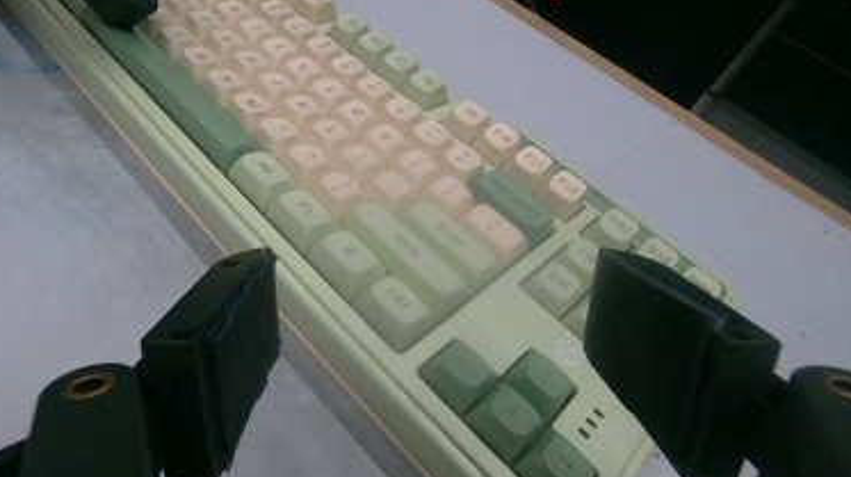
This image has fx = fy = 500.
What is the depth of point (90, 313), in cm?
15.6
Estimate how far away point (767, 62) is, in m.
1.305
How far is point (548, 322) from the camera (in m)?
0.175
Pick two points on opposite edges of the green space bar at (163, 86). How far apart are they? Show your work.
True span ≈ 1.7 cm
Endpoints: (153, 97), (181, 69)
Span in the image = √((181 - 153)² + (97 - 69)²) = 40 px
